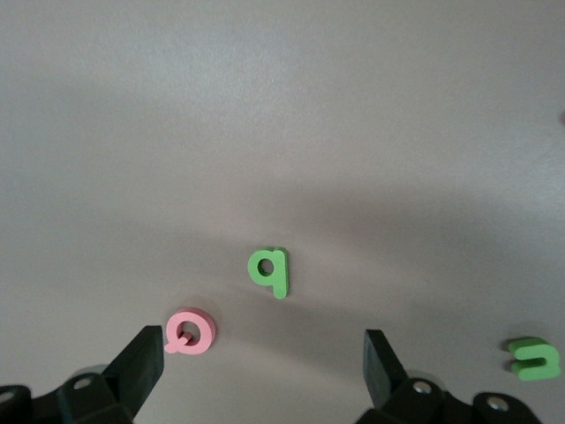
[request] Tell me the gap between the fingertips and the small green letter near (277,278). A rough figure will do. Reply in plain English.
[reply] About 6 centimeters.
